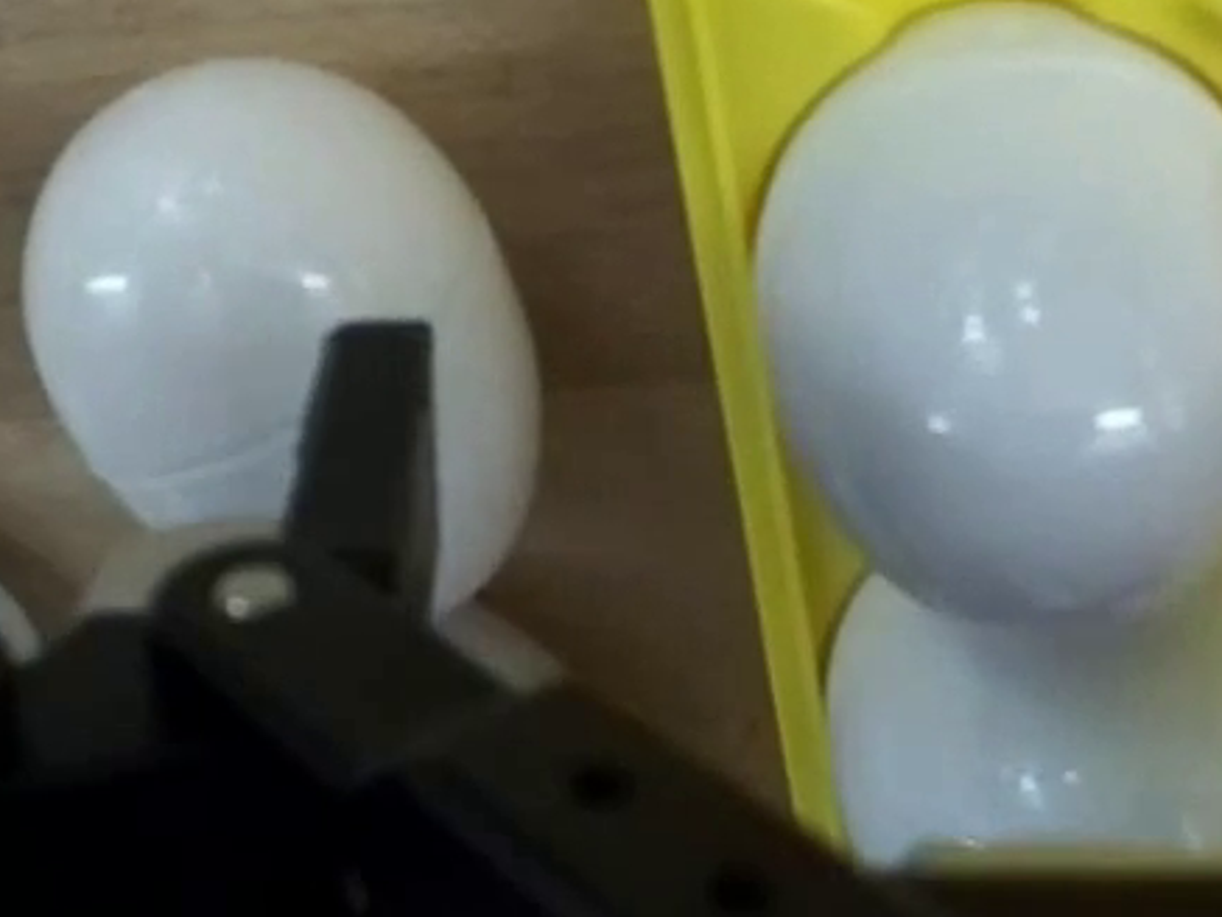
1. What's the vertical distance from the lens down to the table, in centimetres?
19.7 cm
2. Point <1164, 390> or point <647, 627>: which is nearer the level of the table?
Point <647, 627>
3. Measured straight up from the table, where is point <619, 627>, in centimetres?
0.0 cm
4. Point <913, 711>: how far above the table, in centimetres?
4.3 cm
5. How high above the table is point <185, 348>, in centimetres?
4.1 cm
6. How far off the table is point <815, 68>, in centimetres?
3.0 cm
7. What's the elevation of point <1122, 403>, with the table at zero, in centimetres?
5.7 cm
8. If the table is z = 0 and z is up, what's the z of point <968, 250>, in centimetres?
5.1 cm
